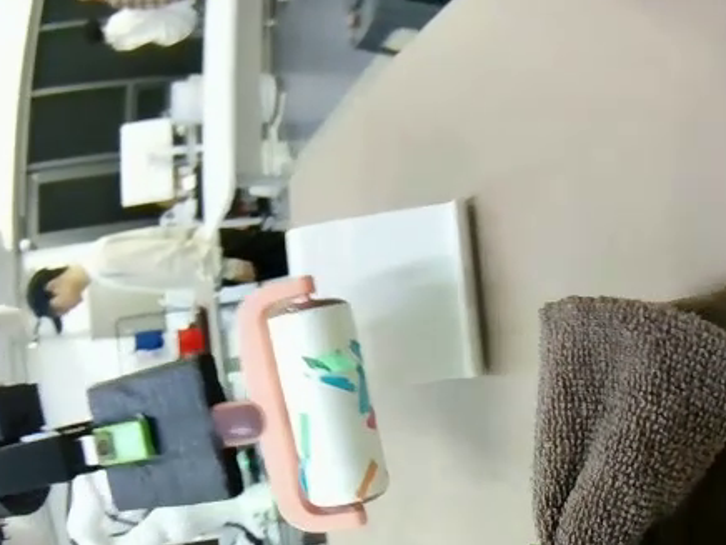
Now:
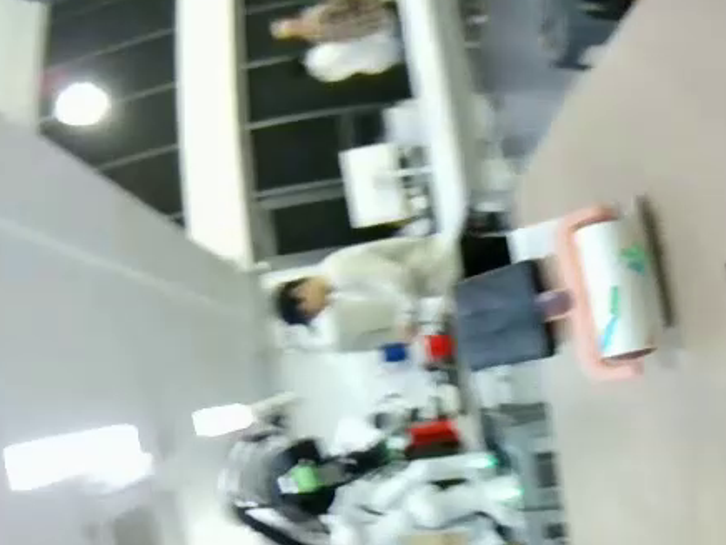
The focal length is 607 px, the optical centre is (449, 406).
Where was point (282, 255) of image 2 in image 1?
[49, 233]
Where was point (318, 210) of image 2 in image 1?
[91, 186]
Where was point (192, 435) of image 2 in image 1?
out of view
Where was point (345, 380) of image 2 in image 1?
[101, 370]
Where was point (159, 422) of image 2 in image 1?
out of view
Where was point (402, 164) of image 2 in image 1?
[177, 141]
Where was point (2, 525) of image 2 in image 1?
out of view
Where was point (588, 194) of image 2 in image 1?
[380, 191]
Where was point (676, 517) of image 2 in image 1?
out of view
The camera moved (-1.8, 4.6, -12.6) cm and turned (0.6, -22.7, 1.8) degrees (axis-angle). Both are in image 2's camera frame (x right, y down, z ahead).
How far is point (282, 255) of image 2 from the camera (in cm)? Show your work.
Same point in image 1: (49, 233)
Lens distortion: too large to triangulate
Estimated depth ≈ 586.7 cm
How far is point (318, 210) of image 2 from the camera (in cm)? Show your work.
Same point in image 1: (91, 186)
Lens distortion: too large to triangulate
Estimated depth ≈ 584.4 cm
